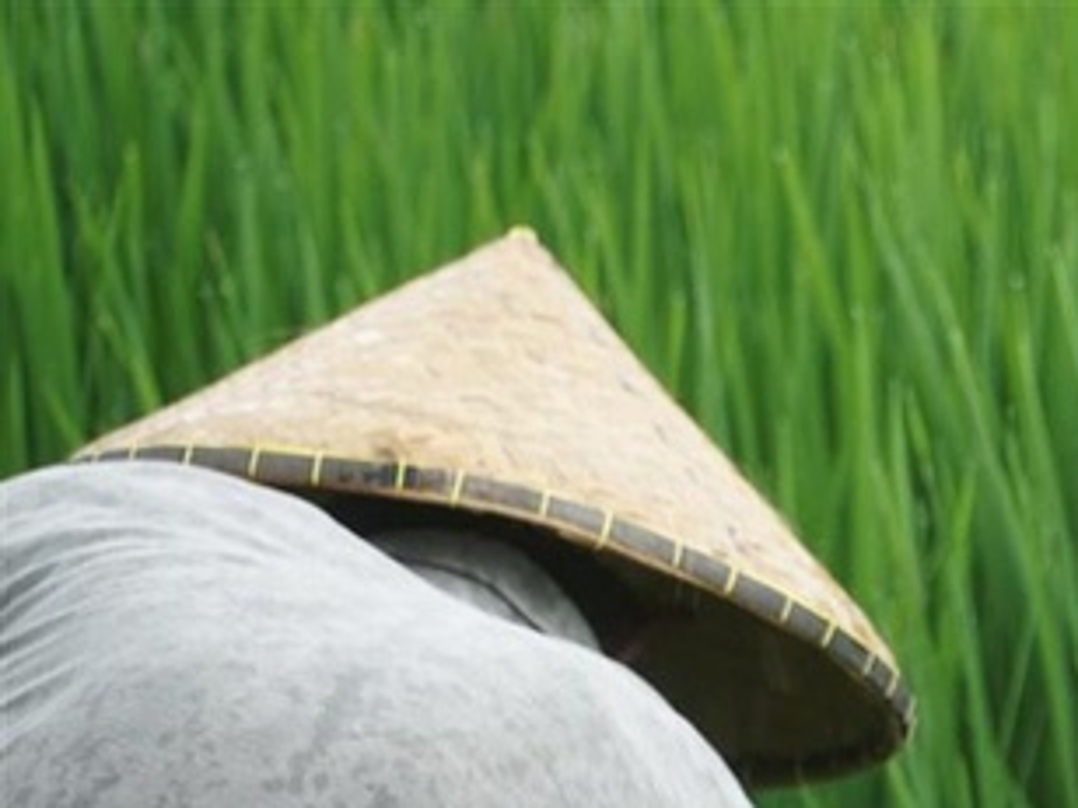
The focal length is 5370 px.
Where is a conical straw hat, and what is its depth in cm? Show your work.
Location: (568, 473)
Edge pixels: (309, 334), (911, 711)
Apparent size = sqrt((911 - 309)^2 + (711 - 334)^2) = 710 px
Physical size: about 33.0 cm
Distance = focal length * physical size / apparent size = 5370 * 33.0 / 710 = 249.6 cm
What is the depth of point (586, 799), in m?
2.19
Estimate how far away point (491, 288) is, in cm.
258.5
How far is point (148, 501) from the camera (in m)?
2.29
